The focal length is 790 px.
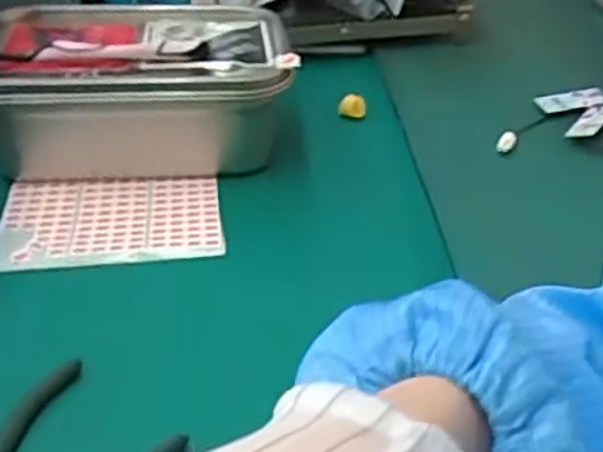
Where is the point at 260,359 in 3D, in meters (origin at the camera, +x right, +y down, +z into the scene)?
(-0.026, 0.086, 0.517)

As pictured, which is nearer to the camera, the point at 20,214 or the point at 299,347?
the point at 299,347

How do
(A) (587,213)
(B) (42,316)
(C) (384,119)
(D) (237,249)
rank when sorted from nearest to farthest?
(B) (42,316) → (D) (237,249) → (A) (587,213) → (C) (384,119)

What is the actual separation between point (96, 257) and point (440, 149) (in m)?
0.315

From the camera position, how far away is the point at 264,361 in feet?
1.695

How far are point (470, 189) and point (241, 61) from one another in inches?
8.45

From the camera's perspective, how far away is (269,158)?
0.642 meters

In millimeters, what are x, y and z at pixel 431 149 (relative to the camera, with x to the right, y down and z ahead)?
(116, -68, 699)

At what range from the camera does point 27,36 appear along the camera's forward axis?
63.8 cm

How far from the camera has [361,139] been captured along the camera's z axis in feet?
2.303

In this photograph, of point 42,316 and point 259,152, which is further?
point 259,152

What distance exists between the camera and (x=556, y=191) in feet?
2.076

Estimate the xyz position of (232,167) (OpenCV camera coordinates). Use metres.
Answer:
(-0.054, -0.046, 0.626)

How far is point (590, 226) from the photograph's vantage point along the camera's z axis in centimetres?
63.0

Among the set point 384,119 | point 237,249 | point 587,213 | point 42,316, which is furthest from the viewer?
point 384,119

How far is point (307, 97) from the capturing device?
734 millimetres

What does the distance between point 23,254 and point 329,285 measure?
0.677 feet

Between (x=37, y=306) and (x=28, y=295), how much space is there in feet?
0.040

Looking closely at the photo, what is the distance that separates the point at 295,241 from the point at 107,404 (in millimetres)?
189

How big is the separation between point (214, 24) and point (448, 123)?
23.0cm

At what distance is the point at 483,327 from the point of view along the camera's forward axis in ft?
0.798

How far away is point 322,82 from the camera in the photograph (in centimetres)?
76.4
